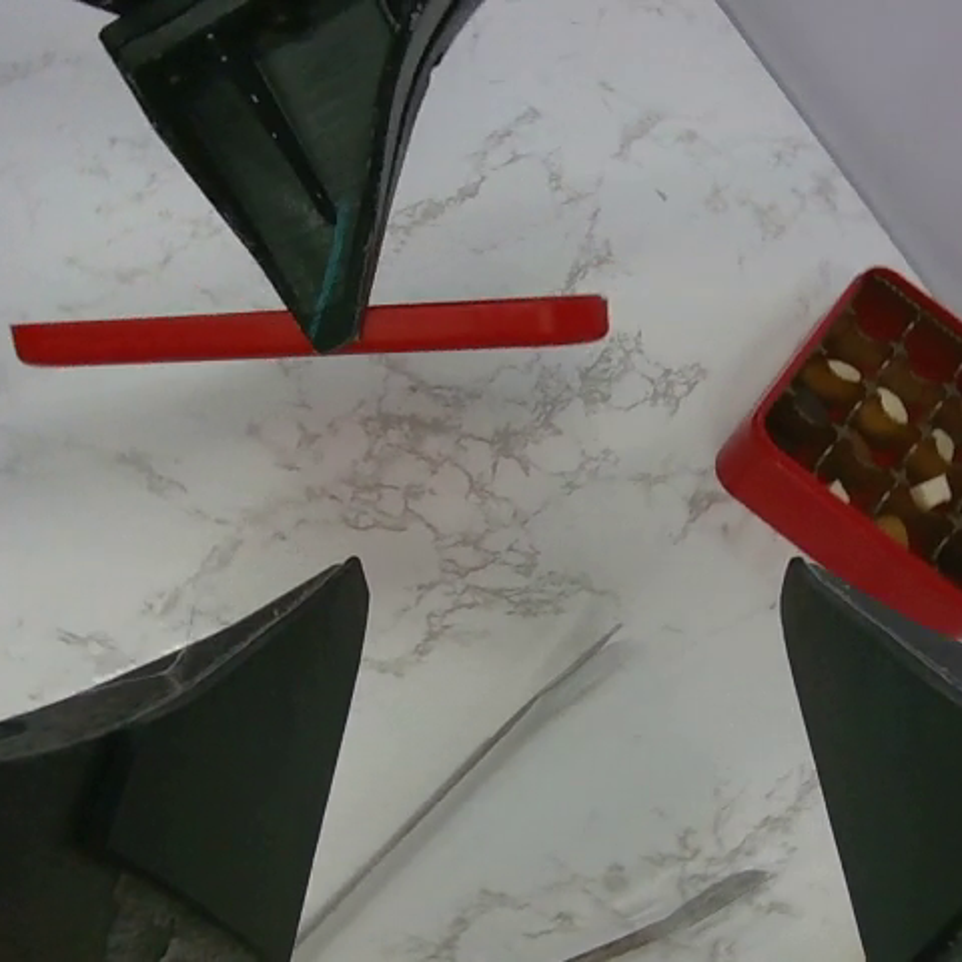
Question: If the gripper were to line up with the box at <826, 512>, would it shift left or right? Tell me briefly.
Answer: Right!

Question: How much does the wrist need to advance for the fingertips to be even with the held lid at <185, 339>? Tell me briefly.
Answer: Approximately 9.7 centimeters.

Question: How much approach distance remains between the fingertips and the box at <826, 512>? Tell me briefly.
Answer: The box at <826, 512> is 18.8 centimeters ahead.

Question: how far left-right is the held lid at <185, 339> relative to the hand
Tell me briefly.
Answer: 11.2 centimeters to the left, more or less.

